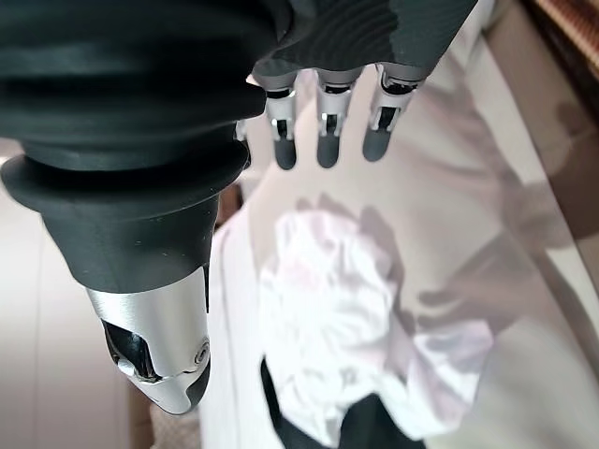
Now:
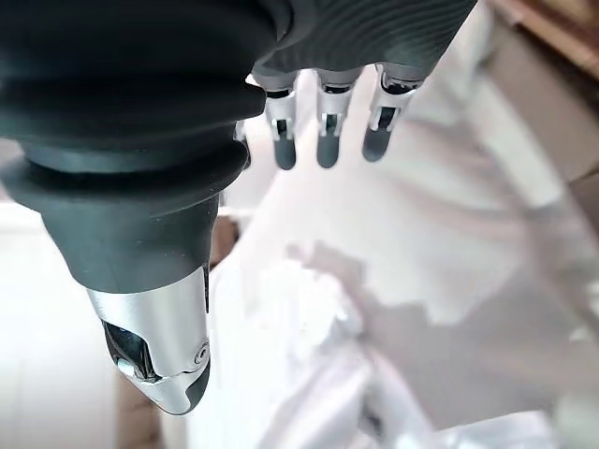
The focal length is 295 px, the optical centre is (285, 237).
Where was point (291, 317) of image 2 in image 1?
[301, 263]
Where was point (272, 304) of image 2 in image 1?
[284, 252]
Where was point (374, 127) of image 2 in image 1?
on the gripper
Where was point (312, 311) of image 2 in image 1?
[319, 258]
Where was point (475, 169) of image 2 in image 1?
[473, 133]
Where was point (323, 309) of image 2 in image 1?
[329, 255]
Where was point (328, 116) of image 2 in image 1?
on the gripper
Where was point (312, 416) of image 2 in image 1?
[317, 341]
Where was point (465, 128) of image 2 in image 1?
[464, 93]
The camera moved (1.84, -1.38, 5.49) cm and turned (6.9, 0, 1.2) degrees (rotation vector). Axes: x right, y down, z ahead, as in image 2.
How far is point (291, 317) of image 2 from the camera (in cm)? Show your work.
Same point in image 1: (301, 263)
Lens distortion: small
With the camera's turn undone = (301, 263) rotated by (-6.9, 0, -1.2) degrees = (302, 299)
Parallax in y = 299 − 317 = -18 px
Pixels from centre = 299 − 237 = 62 px
Depth = (focal length × move down − pixels from centre × move ahead) ÷ parallax = (295 × (-1.38) − 62 × 5.49) ÷ (-18) = (-407.1 − 340.38) ÷ (-18) = -747.48 ÷ (-18) = 41.5 cm
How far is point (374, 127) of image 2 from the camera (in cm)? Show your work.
Same point in image 1: it moves with the camera, so can't triangulate
Estimated depth ≈ 17.0 cm
